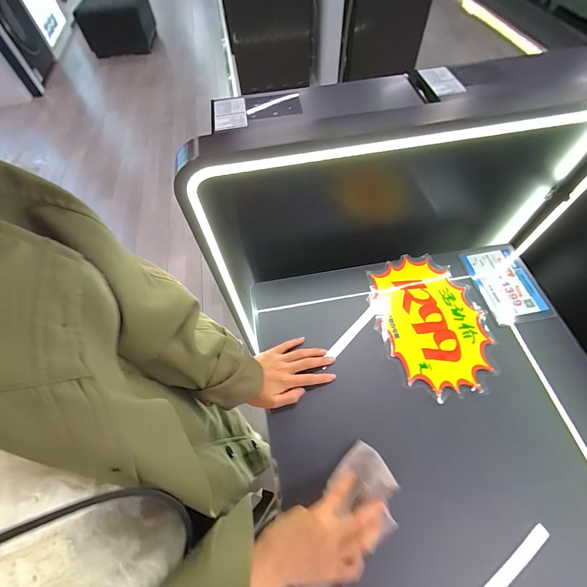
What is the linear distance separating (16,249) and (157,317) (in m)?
0.156

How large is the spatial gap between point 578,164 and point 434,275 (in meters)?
0.313

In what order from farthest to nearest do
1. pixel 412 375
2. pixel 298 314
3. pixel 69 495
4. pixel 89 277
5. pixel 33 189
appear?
pixel 298 314 > pixel 412 375 > pixel 33 189 > pixel 89 277 > pixel 69 495

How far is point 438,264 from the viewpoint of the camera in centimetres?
59.2

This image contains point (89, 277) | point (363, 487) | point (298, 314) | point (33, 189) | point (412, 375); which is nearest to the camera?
point (89, 277)

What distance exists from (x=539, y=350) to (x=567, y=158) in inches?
14.33

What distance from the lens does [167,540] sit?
258mm

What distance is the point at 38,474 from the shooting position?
175 mm

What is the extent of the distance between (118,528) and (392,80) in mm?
1326

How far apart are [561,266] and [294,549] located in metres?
0.860

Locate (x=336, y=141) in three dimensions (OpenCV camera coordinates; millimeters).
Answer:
(58, -204, 405)

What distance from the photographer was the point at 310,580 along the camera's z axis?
0.337 metres

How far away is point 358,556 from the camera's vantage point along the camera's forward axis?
34.3 centimetres

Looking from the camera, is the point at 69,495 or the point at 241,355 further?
the point at 241,355

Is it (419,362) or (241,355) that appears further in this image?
(419,362)

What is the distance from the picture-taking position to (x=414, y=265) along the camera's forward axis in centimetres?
59.2

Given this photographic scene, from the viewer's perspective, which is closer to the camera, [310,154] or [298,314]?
[310,154]

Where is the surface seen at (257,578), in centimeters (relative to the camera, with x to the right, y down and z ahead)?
(-3.8, 30.1, 31.9)

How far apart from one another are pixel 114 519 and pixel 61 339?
0.164 m

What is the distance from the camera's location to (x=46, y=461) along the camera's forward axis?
0.554ft

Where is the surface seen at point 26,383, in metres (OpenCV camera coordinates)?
(-0.145, 0.049, 0.164)

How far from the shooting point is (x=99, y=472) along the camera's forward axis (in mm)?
185

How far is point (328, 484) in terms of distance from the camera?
1.295 ft
